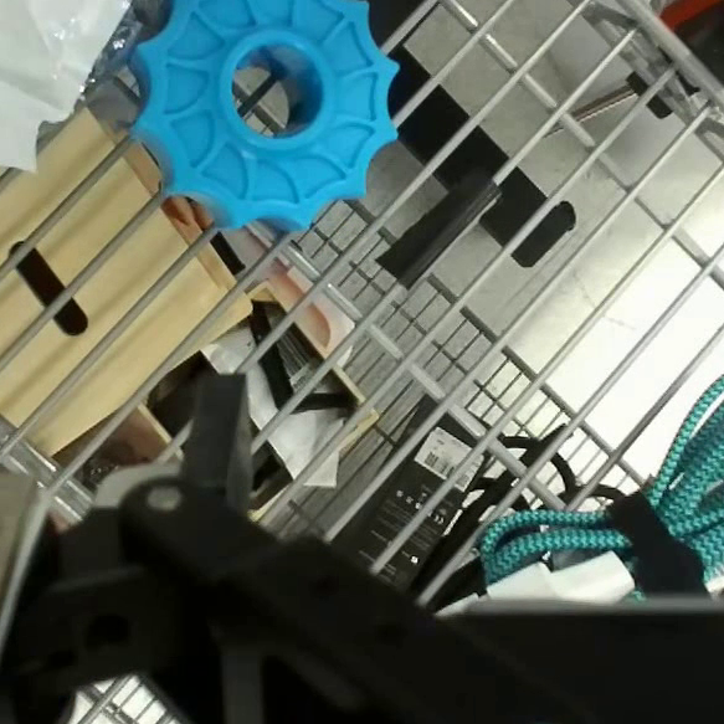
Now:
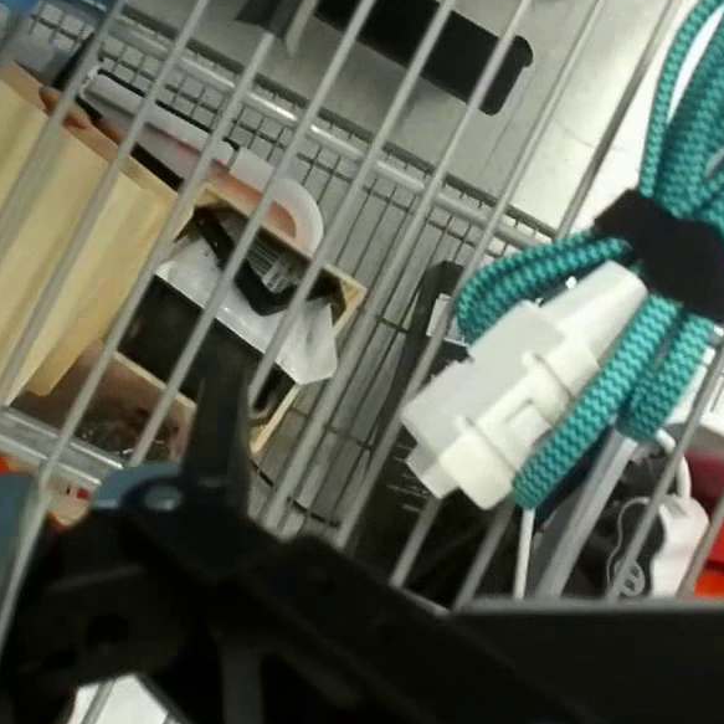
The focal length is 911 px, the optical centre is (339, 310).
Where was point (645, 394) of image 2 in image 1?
hidden
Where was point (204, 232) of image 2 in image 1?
[252, 324]
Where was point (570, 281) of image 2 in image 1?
[576, 547]
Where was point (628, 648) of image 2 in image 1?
on the gripper
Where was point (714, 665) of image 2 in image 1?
on the gripper
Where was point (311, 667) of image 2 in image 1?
on the gripper
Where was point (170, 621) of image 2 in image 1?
on the gripper
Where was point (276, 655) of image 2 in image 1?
on the gripper
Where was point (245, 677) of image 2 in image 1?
on the gripper
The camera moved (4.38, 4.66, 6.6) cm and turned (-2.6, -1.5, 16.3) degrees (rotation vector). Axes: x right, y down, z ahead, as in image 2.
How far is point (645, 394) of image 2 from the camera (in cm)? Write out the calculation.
In image 1: hidden, so can't triangulate
Depth ≈ 23.5 cm
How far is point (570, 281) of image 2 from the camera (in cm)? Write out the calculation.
In image 1: (576, 547)
Lens distortion: small
Corrected for the turn = (576, 547) rotated by (2.6, 1.5, -16.3) degrees = (650, 427)
Parallax in y = 427 - 281 = 146 px
Pixels from centre = 427 - 310 = 117 px
Depth = (focal length × move down - pixels from centre × move ahead) / parallax = (911 × 4.66 - 117 × 6.6) / 146 = (4245.26 - 772.2) / 146 = 3473.06 / 146 = 23.8 cm
